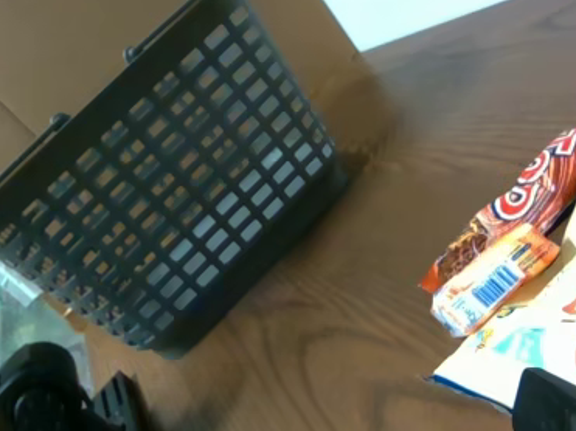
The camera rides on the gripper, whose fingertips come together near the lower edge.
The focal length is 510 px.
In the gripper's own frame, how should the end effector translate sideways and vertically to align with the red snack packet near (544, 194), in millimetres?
Right by 201 millimetres, down by 41 millimetres.
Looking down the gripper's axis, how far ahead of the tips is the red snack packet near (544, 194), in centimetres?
About 25.0 centimetres.
